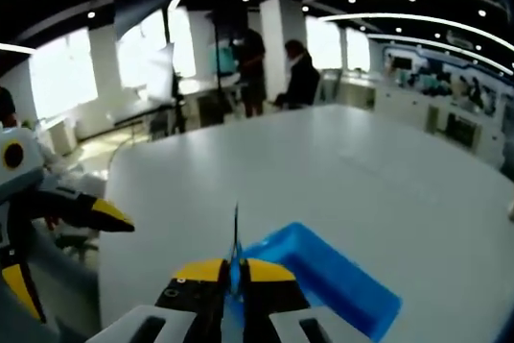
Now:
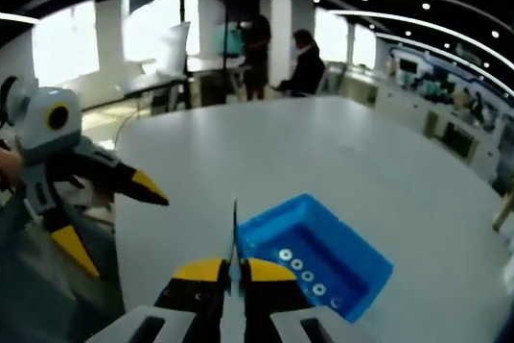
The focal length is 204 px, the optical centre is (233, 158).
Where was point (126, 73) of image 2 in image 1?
[123, 100]
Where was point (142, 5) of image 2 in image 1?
[128, 29]
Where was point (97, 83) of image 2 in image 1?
[95, 111]
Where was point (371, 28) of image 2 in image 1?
[362, 30]
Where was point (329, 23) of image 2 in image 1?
[320, 30]
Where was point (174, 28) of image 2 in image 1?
[161, 50]
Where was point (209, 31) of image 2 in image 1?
[203, 51]
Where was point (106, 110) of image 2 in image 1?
[108, 138]
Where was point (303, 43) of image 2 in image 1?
[295, 54]
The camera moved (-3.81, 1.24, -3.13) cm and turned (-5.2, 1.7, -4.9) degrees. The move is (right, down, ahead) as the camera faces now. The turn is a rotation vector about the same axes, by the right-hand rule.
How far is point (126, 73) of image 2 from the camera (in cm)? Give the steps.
Same point in image 1: (123, 100)
Lens distortion: too large to triangulate
Depth ≈ 352.7 cm
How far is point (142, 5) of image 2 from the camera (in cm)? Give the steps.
Same point in image 1: (128, 29)
Lens distortion: too large to triangulate
Depth ≈ 70.1 cm
